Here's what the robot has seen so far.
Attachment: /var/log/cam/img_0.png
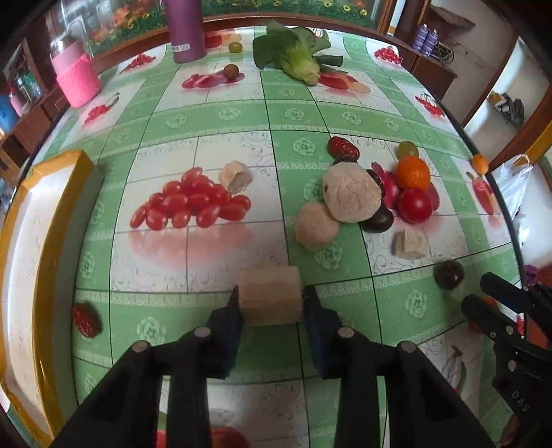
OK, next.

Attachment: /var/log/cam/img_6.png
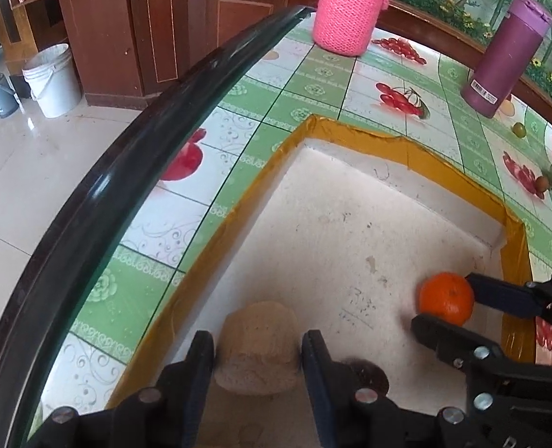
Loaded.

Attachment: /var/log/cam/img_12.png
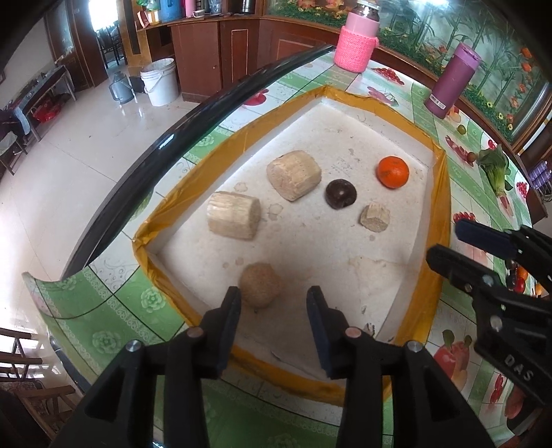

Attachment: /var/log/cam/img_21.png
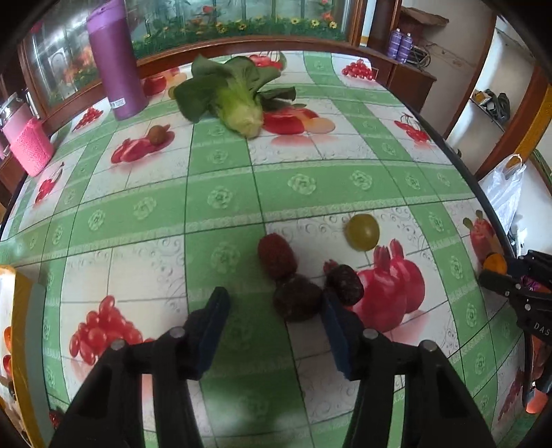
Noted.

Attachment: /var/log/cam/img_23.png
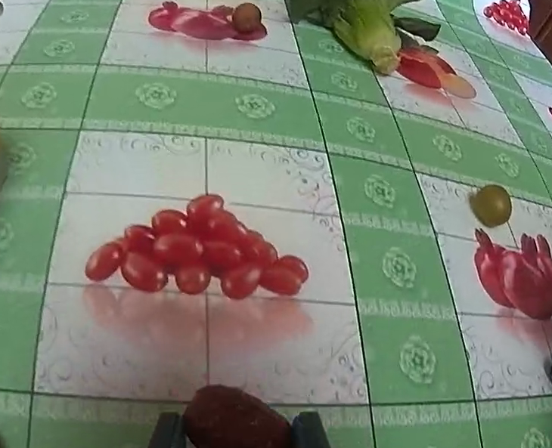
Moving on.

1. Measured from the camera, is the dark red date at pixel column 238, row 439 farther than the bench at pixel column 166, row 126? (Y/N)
N
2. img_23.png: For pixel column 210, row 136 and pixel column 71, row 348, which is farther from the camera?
pixel column 210, row 136
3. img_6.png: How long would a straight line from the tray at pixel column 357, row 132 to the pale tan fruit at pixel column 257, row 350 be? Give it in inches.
approx. 6.1 inches
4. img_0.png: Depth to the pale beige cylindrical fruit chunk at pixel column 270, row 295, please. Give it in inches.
approx. 3.8 inches
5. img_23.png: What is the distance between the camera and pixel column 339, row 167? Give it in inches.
approx. 10.1 inches
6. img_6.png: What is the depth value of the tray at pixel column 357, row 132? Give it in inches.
approx. 7.6 inches
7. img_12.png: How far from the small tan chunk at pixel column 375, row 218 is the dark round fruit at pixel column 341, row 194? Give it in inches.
approx. 1.4 inches
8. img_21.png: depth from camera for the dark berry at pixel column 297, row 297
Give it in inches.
approx. 4.3 inches
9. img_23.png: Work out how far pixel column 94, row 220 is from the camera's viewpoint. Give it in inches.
approx. 7.7 inches
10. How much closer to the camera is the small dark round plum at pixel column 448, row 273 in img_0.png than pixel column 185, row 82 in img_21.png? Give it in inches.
1.3 inches
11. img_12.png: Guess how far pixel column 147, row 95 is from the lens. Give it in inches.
approx. 57.0 inches
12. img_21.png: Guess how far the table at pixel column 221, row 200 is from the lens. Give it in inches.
approx. 6.3 inches
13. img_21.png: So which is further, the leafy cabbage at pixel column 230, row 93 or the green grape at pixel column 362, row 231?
the leafy cabbage
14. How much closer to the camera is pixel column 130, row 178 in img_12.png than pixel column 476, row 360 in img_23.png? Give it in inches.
1.5 inches
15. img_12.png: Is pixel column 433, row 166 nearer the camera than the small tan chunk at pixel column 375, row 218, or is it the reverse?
the small tan chunk at pixel column 375, row 218
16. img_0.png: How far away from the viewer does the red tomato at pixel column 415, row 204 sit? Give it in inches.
approx. 5.4 inches
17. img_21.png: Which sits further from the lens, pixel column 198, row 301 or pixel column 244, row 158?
pixel column 244, row 158
